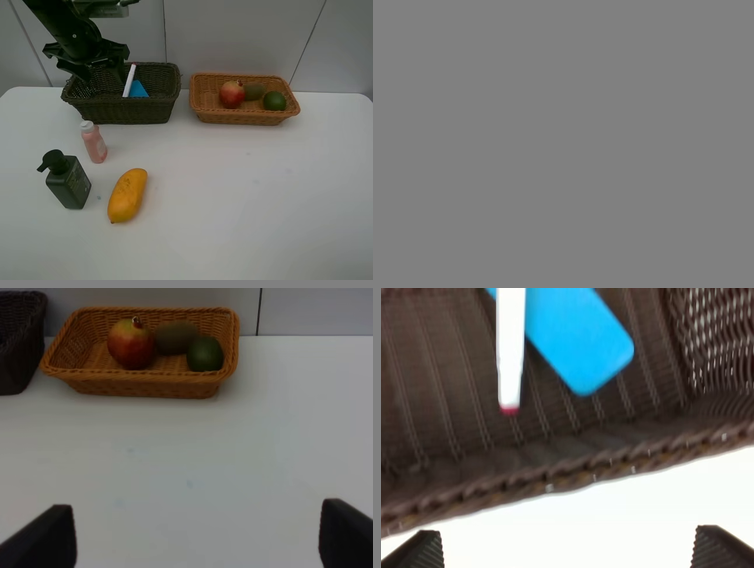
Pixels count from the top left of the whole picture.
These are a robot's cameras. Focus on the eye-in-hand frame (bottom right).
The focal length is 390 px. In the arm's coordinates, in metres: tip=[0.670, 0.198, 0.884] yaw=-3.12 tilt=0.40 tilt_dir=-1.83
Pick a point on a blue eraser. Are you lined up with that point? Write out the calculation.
Blue eraser: at (570, 339)
Where the gripper would land: (536, 482)
Gap right in the picture ~ 0.021 m
Gap up in the picture ~ 0.095 m
Picture right, in the arm's axes = (cos(yaw), sin(yaw)) = (cos(-3.12), sin(-3.12)) = (-1.000, -0.022)
Picture up, in the arm's axes = (-sin(yaw), cos(yaw)) = (0.022, -1.000)
Move = gap right * picture right + gap up * picture up = 0.021 * (-1.000, -0.022) + 0.095 * (0.022, -1.000) = (-0.019, -0.095) m
New position = tip + move = (0.670, 0.198) + (-0.019, -0.095) = (0.651, 0.103) m
Distance to move = sqrt((-0.019)**2 + (-0.095)**2) = 0.097 m
Lined up (within 0.02 m)? 0.097 >= 0.02, so no
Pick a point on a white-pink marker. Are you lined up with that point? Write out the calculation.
White-pink marker: at (509, 349)
Where the gripper would land: (536, 482)
Gap right in the picture ~ -0.017 m
Gap up in the picture ~ 0.086 m
Picture right, in the arm's axes = (cos(yaw), sin(yaw)) = (cos(-3.12), sin(-3.12)) = (-1.000, -0.022)
Picture up, in the arm's axes = (-sin(yaw), cos(yaw)) = (0.022, -1.000)
Move = gap right * picture right + gap up * picture up = -0.017 * (-1.000, -0.022) + 0.086 * (0.022, -1.000) = (0.019, -0.086) m
New position = tip + move = (0.670, 0.198) + (0.019, -0.086) = (0.689, 0.112) m
Distance to move = sqrt(0.019**2 + (-0.086)**2) = 0.088 m
Lined up (within 0.02 m)? 0.088 >= 0.02, so no
